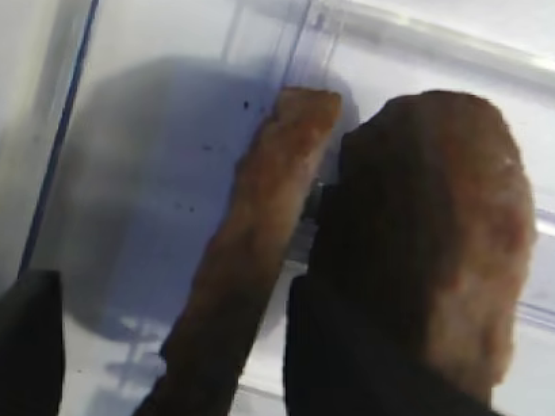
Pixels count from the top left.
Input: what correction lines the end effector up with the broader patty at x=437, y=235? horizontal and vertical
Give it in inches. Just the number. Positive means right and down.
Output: [1.7, -0.6]
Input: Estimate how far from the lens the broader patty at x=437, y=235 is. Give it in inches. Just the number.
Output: 4.5
